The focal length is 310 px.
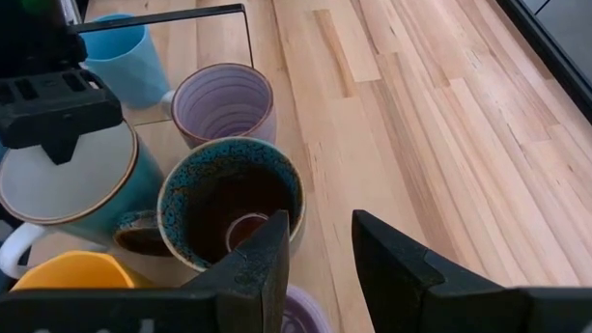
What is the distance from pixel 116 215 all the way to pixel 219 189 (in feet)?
0.27

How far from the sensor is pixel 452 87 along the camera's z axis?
460 millimetres

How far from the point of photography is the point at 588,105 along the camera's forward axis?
16.88 inches

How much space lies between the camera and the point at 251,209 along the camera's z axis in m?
0.31

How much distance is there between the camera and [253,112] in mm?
306

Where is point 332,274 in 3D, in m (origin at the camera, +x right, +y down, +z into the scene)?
(0.039, 0.115, 0.332)

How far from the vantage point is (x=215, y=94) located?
0.29m

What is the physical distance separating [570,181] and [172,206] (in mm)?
452

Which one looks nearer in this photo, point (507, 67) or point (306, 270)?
point (306, 270)

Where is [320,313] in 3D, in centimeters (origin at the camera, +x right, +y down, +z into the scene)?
(1.4, 8.6, 18.3)

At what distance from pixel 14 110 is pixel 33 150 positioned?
100 mm

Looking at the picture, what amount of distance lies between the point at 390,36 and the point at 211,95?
1.172 feet

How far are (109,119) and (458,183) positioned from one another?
1.215 ft

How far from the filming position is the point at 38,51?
0.19 meters

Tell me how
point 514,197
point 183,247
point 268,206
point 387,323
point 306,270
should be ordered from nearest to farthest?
point 387,323
point 183,247
point 268,206
point 306,270
point 514,197

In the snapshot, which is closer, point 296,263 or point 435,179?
point 296,263

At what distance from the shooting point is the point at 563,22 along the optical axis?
1.63 meters

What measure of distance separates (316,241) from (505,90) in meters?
0.36

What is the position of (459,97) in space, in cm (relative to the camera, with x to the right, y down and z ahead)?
(23.4, -9.8, 44.9)

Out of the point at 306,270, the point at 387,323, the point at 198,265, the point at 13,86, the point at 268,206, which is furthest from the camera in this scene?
the point at 306,270

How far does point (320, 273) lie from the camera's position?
13.10 inches

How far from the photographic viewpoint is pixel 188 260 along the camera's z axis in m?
0.19

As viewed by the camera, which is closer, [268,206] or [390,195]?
[268,206]
